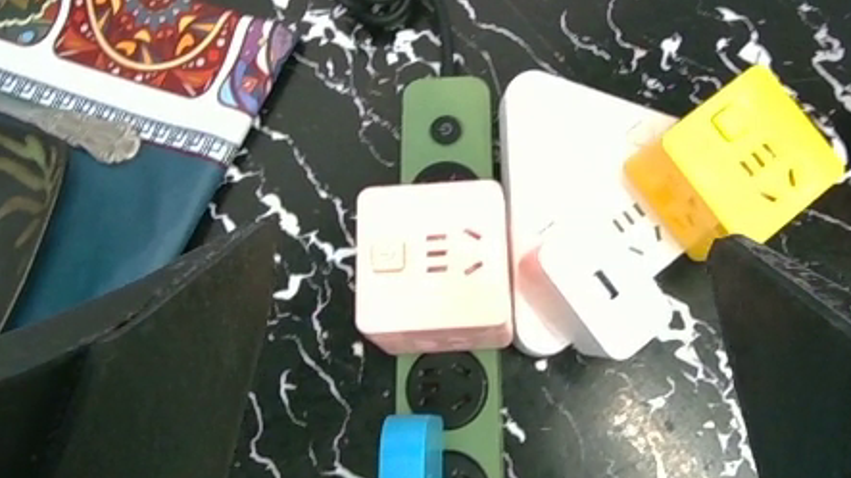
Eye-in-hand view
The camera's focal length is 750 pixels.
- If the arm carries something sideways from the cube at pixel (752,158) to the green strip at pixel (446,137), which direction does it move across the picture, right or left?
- left
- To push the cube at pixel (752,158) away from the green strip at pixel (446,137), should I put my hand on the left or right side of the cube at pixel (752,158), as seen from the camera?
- left
